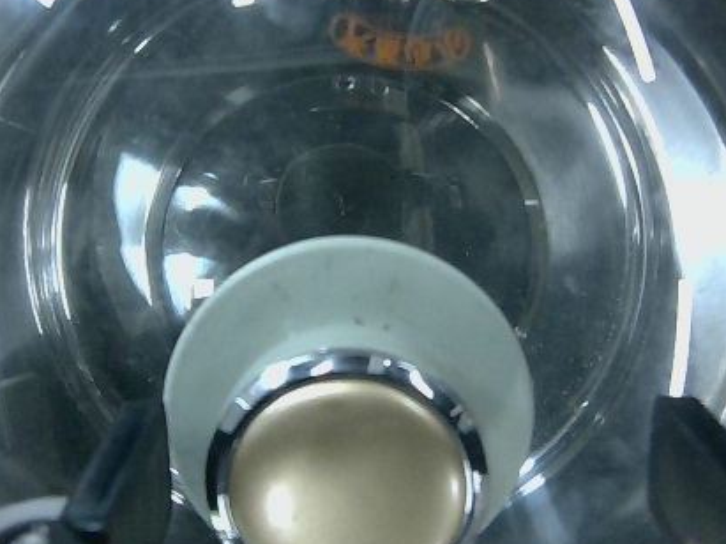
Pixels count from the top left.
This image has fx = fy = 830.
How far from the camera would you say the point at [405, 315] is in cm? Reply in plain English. The photo places the point at [405, 315] at a depth of 14.0 centimetres.
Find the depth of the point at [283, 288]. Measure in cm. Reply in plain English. Along the camera's viewing axis, the point at [283, 288] is 14.5 centimetres out.
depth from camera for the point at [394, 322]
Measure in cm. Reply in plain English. Relative to the camera, the point at [394, 322] sits at a depth of 13.8 centimetres.
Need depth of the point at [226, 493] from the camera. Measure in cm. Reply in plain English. In this image, the depth of the point at [226, 493] is roughly 12.9 centimetres.
